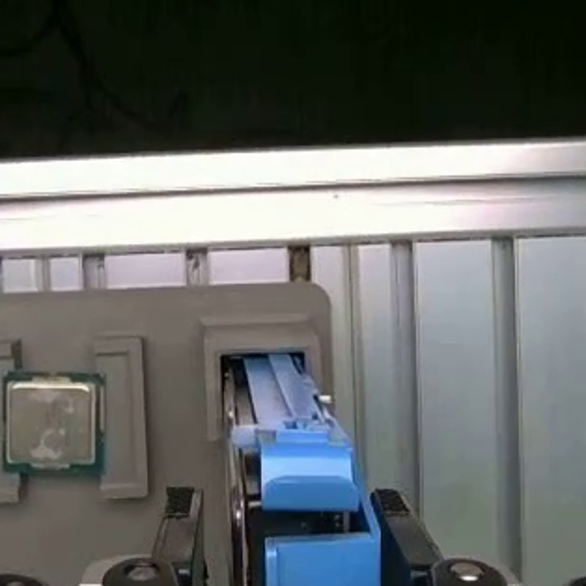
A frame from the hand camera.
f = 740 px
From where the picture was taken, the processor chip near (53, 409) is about 267 mm away.
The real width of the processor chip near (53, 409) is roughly 34 mm.
